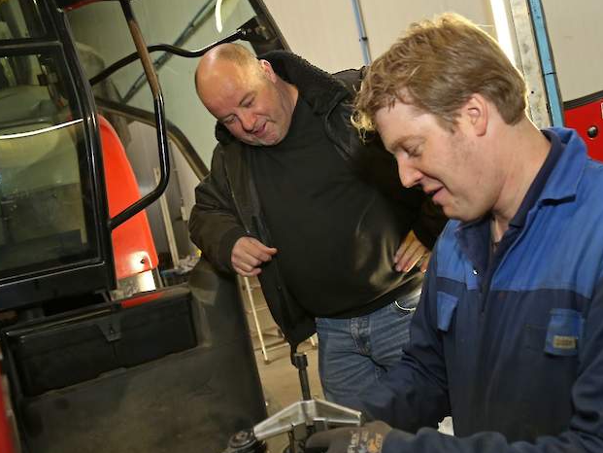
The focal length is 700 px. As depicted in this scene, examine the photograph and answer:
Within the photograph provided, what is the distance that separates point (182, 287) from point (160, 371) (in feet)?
1.15

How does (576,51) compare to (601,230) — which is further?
(576,51)

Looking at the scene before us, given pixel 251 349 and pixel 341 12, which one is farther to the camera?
pixel 341 12

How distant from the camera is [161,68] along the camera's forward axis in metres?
3.91

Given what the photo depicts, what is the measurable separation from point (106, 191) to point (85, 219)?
131 millimetres

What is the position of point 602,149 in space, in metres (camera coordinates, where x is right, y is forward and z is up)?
(1.32, 3.01, 0.34)

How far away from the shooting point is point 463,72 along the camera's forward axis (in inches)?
49.9

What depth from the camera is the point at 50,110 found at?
2.73 metres

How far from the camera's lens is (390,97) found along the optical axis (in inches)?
53.2

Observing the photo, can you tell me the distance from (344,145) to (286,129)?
0.70 feet

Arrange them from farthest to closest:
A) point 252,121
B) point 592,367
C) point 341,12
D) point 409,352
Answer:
point 341,12 > point 252,121 > point 409,352 > point 592,367

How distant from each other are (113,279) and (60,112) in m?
0.68

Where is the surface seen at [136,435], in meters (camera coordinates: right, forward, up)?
(-0.61, 2.58, -0.77)

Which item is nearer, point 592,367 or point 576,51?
point 592,367

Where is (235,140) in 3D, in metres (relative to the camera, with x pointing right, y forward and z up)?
(-0.24, 2.54, 0.31)

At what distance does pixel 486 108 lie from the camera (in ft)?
4.21

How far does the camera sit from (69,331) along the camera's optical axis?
8.09 ft

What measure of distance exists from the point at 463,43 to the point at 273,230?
1.31 m

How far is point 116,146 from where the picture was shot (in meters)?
3.23

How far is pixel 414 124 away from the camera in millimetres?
1334

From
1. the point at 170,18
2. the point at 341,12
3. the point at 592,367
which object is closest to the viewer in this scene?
the point at 592,367

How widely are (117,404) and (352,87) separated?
1419mm

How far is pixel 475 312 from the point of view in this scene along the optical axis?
1383 millimetres
